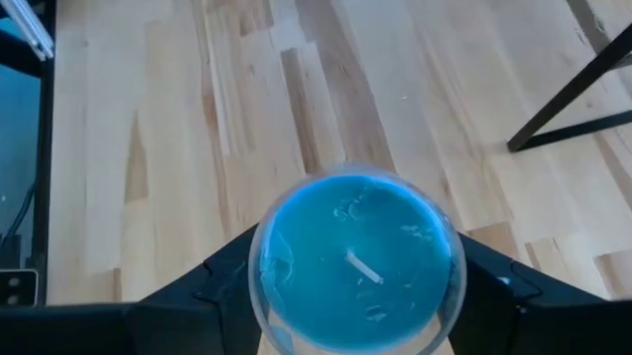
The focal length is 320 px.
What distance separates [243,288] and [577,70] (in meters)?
0.38

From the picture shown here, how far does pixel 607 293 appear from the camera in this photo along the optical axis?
258mm

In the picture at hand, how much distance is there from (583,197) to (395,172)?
0.17m

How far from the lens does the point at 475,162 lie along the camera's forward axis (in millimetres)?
306

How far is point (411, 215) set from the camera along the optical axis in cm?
7.7

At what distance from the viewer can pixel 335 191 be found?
80 millimetres

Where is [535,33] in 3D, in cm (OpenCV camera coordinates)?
(22.8, -14.9, 32.7)

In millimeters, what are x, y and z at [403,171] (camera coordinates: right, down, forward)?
(86, -6, 318)

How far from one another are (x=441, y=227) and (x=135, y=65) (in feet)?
1.53

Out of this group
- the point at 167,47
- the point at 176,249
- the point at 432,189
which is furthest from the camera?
the point at 167,47

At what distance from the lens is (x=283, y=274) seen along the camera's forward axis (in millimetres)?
78

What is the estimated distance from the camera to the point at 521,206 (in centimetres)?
28.7

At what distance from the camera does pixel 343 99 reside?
13.82 inches

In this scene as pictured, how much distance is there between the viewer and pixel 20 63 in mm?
456

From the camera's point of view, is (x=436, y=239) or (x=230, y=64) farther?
(x=230, y=64)

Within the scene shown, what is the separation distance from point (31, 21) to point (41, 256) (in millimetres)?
324

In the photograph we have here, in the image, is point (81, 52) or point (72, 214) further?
point (81, 52)

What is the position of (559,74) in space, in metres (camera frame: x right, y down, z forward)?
(0.241, -0.102, 0.311)

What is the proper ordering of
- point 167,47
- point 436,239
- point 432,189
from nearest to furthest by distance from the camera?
point 436,239 < point 432,189 < point 167,47

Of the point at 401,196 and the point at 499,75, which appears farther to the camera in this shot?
the point at 499,75

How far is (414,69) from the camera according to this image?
0.34 m

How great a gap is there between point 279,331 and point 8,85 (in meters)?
0.60

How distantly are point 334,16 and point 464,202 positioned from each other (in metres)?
0.26
